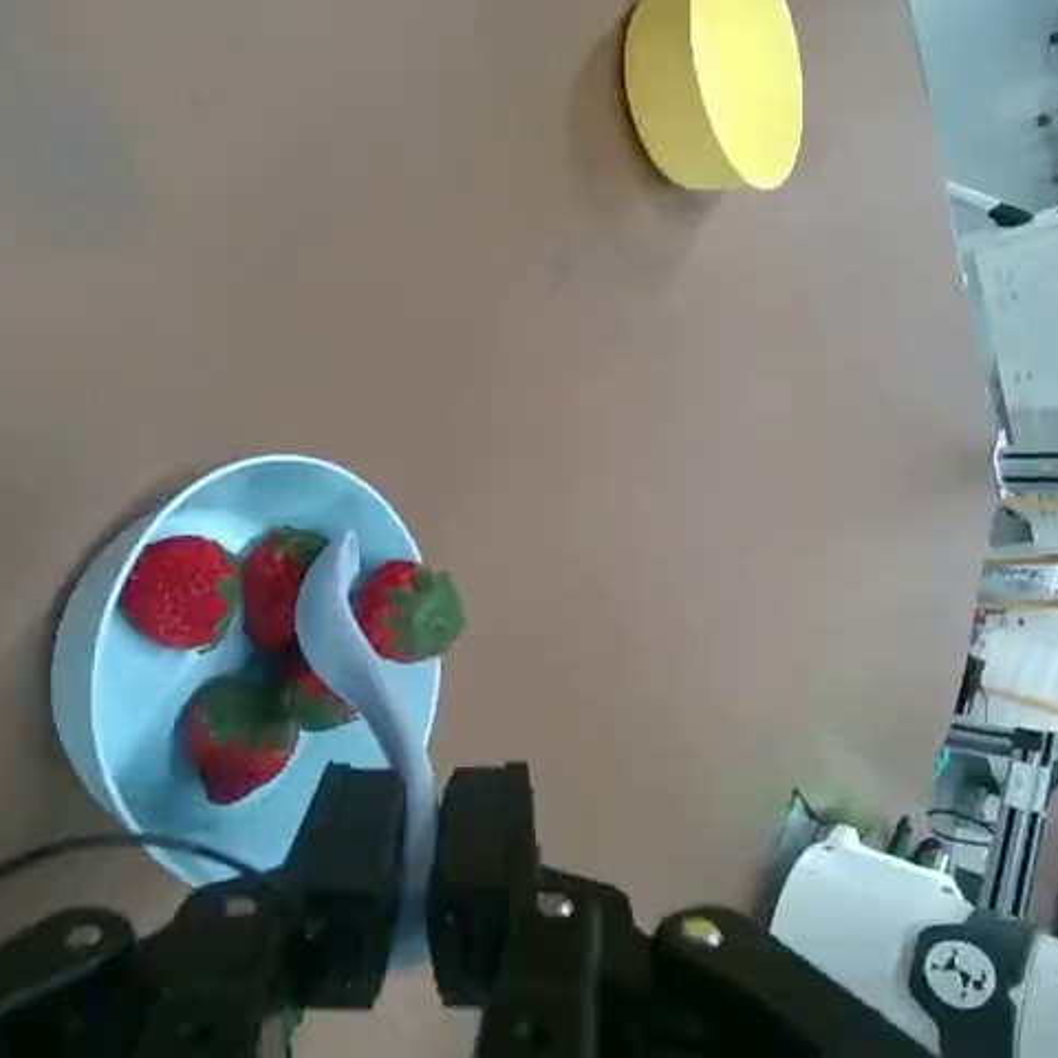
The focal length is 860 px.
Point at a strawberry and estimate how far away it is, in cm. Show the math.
Position in the image: (411, 613)
Edges: (411, 563), (411, 662)
Size in pixels = 662 − 563 = 99 px
Real size ≈ 3.0 cm
Depth = focal length × real size ÷ size in pixels = 860 × 3.0 ÷ 99 = 26.1 cm
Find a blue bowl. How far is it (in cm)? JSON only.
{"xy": [122, 695], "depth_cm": 24.1}
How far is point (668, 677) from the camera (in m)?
0.47
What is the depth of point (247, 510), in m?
0.26
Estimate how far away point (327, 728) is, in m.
0.27
